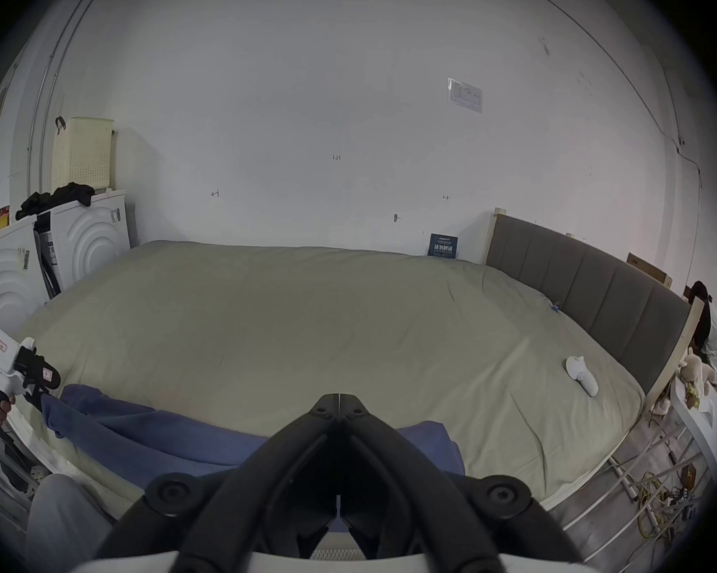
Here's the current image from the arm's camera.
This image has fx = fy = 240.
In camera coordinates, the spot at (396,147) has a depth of 1.087 meters.
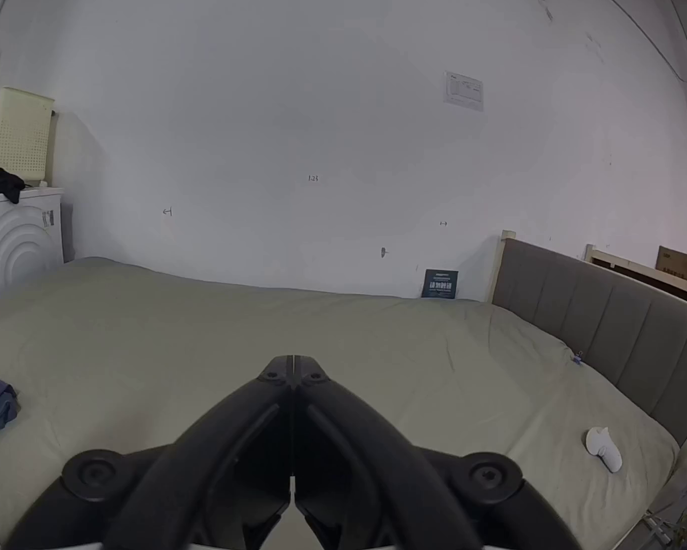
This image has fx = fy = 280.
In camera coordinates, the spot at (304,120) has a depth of 1.045 meters.
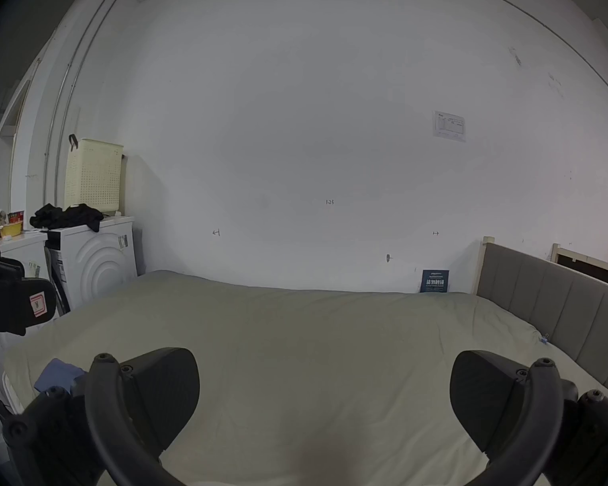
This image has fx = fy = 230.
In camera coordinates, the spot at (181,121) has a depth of 1.184 meters.
